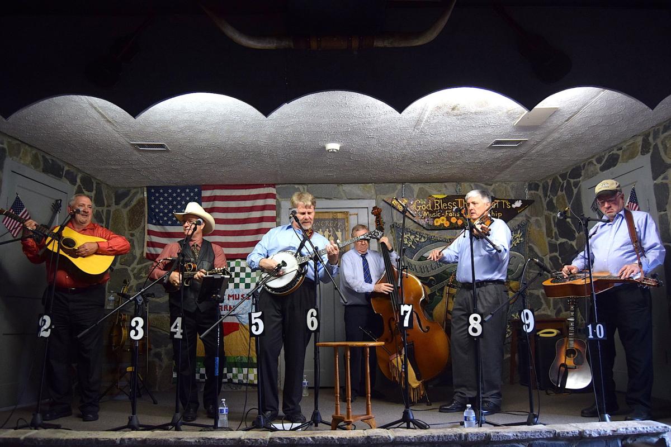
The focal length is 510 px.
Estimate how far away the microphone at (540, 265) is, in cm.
373.8
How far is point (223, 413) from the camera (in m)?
3.779
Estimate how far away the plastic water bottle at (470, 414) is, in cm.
352.5
